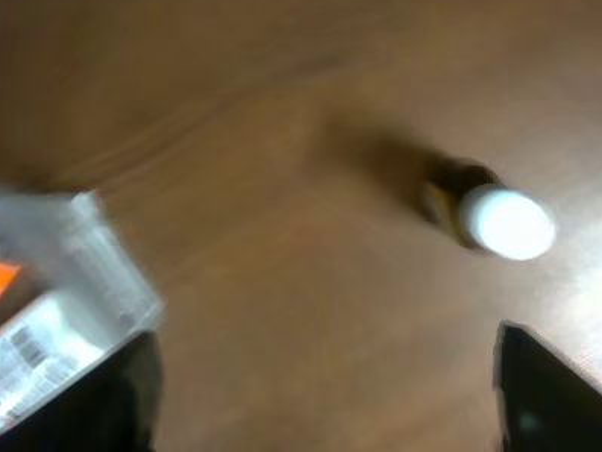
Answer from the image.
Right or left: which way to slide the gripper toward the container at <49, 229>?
Looks like left.
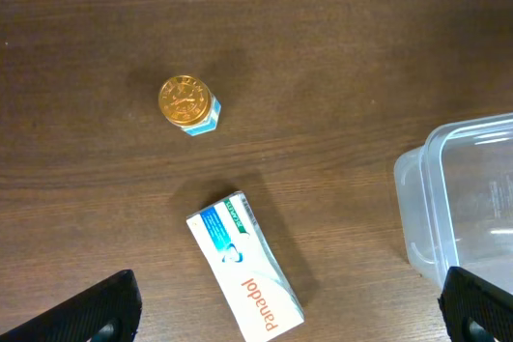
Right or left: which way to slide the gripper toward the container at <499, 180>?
Looks like right.
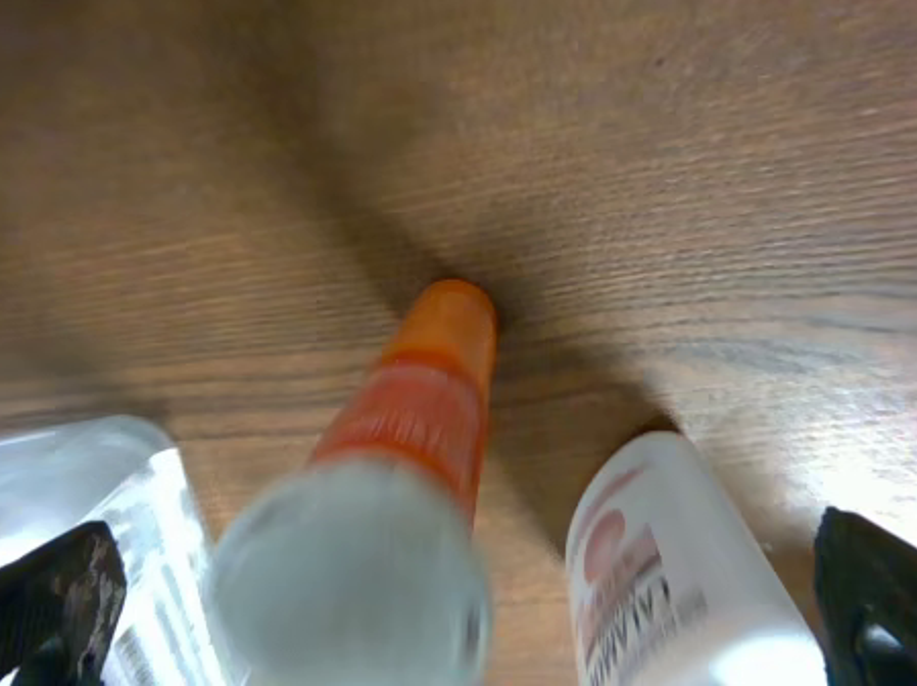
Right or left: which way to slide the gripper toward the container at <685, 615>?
Looks like right.
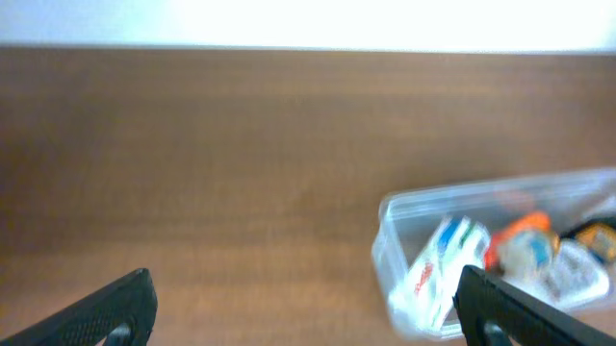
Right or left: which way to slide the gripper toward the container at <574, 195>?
Looks like right.
